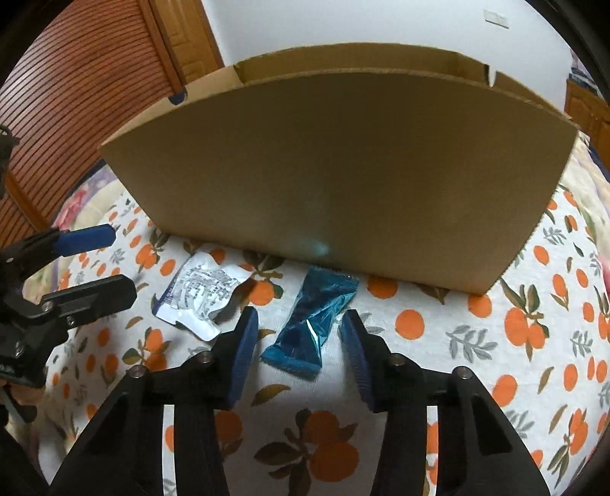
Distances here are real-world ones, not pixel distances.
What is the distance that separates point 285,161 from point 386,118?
1.82 inches

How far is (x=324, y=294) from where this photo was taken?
0.136 meters

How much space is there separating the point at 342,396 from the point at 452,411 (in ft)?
0.230

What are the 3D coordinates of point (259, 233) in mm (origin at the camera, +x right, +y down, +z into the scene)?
(-26, -13, 155)

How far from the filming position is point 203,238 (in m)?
0.199

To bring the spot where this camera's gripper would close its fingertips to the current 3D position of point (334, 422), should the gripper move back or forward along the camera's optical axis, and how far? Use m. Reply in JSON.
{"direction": "back", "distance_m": 0.028}

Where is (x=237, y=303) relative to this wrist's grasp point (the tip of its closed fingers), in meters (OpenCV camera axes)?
(-0.044, -0.001, 0.031)

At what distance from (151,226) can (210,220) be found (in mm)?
146

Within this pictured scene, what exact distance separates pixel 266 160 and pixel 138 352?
0.581 ft

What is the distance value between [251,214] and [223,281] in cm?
5.0

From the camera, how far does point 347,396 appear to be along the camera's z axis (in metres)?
0.109

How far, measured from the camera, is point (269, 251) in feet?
0.565

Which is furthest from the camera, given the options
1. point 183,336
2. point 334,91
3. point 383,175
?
point 183,336

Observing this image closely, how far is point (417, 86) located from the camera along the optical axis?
49mm

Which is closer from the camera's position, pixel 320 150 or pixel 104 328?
pixel 320 150

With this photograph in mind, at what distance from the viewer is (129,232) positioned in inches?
10.05

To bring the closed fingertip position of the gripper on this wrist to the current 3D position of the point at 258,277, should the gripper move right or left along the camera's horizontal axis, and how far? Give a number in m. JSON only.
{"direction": "left", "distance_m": 0.030}

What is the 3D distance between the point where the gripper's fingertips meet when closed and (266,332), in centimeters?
2.9

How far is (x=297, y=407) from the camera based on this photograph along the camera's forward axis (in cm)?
11.0

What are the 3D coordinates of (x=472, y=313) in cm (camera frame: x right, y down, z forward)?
(11.2, 3.9, 11.6)

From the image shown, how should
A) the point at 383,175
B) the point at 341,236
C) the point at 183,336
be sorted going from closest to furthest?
the point at 383,175, the point at 341,236, the point at 183,336

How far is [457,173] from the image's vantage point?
0.067 metres

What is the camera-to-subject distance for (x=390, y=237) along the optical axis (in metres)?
0.111

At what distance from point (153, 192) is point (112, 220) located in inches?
9.37

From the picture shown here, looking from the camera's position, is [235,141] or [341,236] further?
[341,236]

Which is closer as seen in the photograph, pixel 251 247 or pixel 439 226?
pixel 439 226

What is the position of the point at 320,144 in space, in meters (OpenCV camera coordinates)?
(0.008, -0.041, 0.081)
